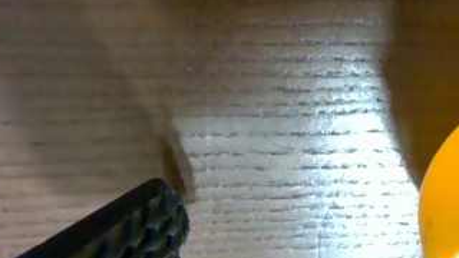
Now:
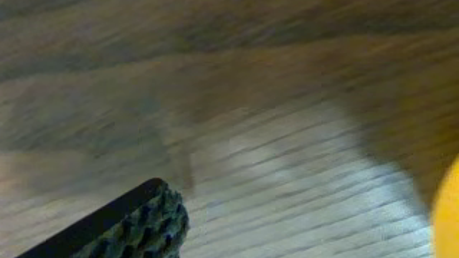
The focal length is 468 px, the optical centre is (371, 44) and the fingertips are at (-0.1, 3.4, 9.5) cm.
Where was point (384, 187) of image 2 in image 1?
[382, 135]
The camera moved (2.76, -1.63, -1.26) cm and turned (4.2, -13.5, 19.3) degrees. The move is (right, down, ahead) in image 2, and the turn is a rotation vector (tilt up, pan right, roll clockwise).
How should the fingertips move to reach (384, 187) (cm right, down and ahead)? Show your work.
Same point in image 1: (382, 135)
Lens distortion: small
Without the rotation = (382, 135) rotated by (-4.2, 13.5, -19.3) degrees = (532, 147)
Parallax in x = 532 − 384 = 148 px
Pixels from centre = 532 − 371 = 161 px
Depth = (focal length × move right − pixels from centre × move ahead) ÷ parallax = (468 × 2.76 − 161 × (-1.26)) ÷ 148 = (1291.68 − (-202.86)) ÷ 148 = 1494.54 ÷ 148 = 10.1 cm
Right of the camera = (x − centre x) × depth ÷ focal length = (384 − 371) × 10.1 ÷ 468 = 0.3 cm
Down from the camera = (y − centre y) × depth ÷ focal length = (187 − 44) × 10.1 ÷ 468 = 3.1 cm
Offset = (right, down, depth) − fingertips = (0.3, 3.1, 10.1) − (-0.1, 3.4, 9.5) = (0.4, -0.3, 0.6) cm
Between the fingers? maybe
